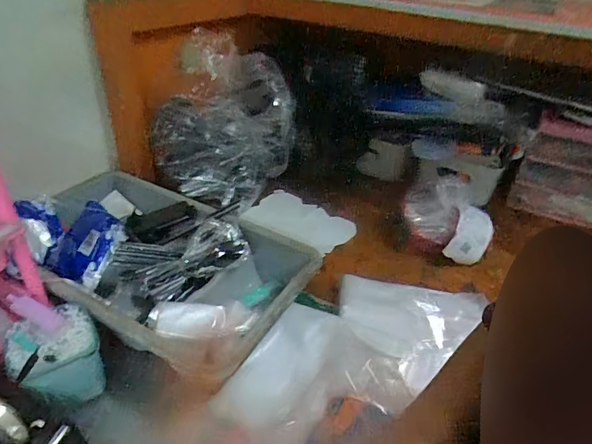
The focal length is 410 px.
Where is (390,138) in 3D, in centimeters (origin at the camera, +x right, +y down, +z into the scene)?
(22.4, -19.9, 98.2)

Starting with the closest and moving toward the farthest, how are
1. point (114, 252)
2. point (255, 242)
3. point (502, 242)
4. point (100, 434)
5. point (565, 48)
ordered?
point (100, 434) → point (114, 252) → point (255, 242) → point (565, 48) → point (502, 242)

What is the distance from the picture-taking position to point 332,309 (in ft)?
2.349

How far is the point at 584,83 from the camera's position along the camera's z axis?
0.831 metres

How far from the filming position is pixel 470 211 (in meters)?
0.855

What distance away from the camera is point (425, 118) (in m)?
0.999

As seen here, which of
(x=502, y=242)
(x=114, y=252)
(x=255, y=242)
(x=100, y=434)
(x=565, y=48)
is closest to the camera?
(x=100, y=434)

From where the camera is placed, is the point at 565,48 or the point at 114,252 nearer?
the point at 114,252

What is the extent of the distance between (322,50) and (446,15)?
29.9 cm

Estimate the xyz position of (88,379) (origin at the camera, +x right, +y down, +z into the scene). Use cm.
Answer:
(-25.6, 19.4, 51.1)

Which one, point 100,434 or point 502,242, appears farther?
point 502,242

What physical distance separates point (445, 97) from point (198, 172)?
24.46 inches

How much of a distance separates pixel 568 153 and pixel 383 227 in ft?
1.507

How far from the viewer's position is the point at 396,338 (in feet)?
2.040

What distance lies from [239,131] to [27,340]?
49.0cm

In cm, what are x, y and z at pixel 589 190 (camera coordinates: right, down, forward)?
(66.2, -7.0, 93.3)

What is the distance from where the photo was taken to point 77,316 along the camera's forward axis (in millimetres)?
541

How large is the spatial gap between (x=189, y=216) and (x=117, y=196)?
7.93 inches

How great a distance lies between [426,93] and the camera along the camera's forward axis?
3.223 feet

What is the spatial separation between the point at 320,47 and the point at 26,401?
65.8cm

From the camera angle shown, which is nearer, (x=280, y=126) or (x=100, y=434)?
(x=100, y=434)

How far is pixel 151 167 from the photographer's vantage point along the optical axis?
34.21 inches

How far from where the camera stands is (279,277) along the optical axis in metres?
0.710
